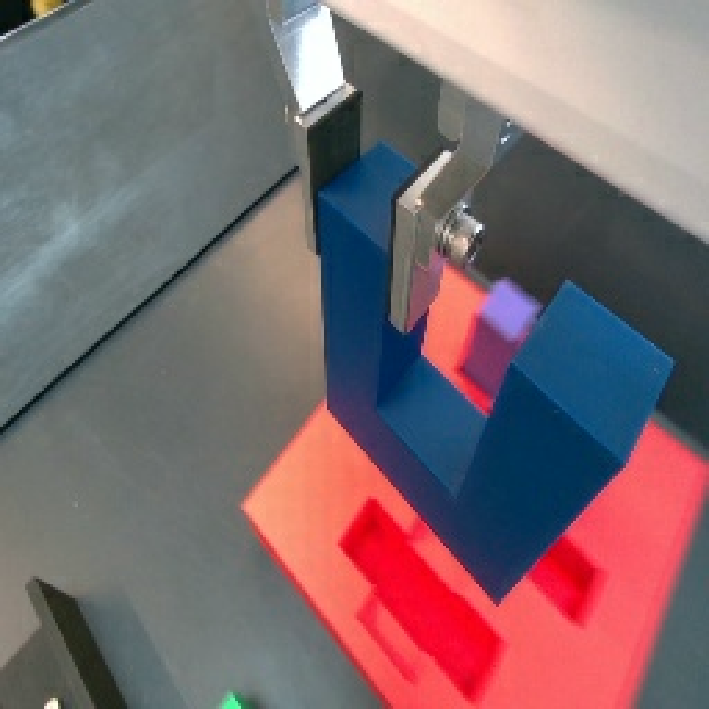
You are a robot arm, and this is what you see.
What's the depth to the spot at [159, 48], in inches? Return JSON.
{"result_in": 17.7}
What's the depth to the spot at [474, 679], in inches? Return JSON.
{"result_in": 10.8}
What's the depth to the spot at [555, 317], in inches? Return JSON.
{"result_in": 4.6}
